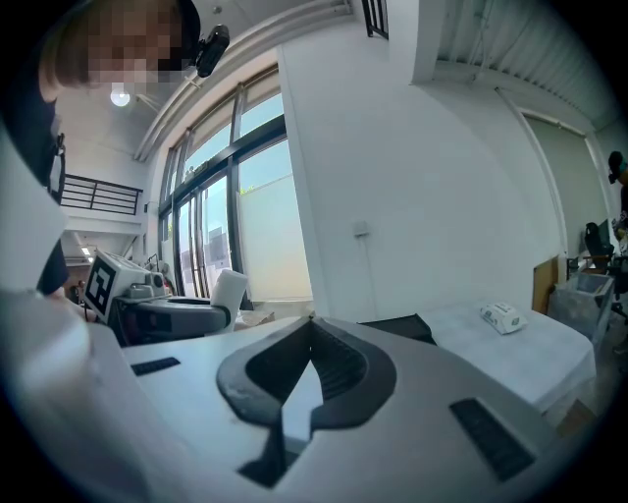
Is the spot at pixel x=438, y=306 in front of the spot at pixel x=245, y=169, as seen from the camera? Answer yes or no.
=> yes
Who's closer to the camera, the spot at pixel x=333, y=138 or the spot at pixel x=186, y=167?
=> the spot at pixel x=333, y=138
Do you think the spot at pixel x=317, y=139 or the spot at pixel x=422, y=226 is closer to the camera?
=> the spot at pixel x=422, y=226
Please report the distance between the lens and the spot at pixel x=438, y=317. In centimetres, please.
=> ~51.0 centimeters
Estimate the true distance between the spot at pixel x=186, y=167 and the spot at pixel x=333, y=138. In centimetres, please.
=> ~304.1 centimeters
